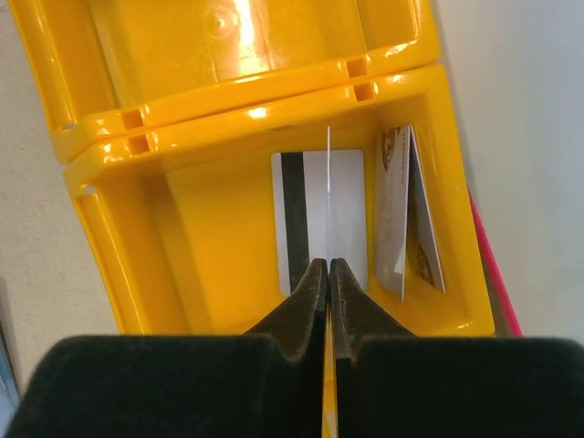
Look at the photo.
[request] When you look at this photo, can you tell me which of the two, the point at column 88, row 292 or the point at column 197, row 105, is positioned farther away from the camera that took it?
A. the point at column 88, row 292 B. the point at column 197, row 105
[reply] A
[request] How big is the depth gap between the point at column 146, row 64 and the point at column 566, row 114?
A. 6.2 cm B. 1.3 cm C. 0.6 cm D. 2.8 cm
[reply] A
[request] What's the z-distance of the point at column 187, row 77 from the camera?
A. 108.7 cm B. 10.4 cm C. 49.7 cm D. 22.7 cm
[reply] D
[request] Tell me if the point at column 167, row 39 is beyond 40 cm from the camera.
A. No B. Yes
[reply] A
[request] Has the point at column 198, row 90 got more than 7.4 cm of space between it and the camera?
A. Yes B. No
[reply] A
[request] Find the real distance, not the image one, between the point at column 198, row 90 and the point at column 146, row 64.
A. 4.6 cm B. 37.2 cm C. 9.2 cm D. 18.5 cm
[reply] C
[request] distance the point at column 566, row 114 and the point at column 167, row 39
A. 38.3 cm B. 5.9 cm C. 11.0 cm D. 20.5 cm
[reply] D
